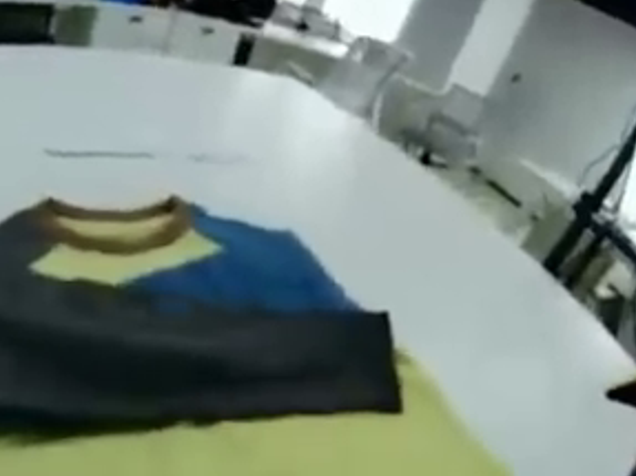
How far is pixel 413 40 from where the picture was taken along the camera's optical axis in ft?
14.291

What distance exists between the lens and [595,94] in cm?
404.7

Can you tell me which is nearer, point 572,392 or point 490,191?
point 572,392

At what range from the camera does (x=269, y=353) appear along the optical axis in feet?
1.008

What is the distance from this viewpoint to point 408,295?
47.2 cm

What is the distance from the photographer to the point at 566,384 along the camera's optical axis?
0.462 meters

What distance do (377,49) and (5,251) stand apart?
99.18 inches

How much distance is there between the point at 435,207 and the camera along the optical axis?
774 millimetres

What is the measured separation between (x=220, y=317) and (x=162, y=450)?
0.383 feet

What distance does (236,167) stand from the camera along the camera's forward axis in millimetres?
585

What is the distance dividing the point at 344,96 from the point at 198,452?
2.503 metres

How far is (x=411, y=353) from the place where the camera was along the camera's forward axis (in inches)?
14.82

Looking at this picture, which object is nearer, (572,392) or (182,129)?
(572,392)

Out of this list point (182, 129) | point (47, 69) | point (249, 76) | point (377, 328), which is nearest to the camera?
point (377, 328)

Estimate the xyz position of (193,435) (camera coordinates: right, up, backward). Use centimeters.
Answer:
(-6.8, -10.6, -23.4)

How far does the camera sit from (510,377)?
0.422 metres

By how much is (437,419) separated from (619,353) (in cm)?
50.0

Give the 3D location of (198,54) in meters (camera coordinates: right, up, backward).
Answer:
(-0.616, 1.028, -2.378)

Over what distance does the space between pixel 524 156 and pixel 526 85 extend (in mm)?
807

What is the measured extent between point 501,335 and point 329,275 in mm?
215

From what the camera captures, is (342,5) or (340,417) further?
(342,5)

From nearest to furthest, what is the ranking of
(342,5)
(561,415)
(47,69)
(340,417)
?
(340,417)
(561,415)
(47,69)
(342,5)

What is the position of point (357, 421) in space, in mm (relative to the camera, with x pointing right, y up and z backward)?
(28, -120, -293)
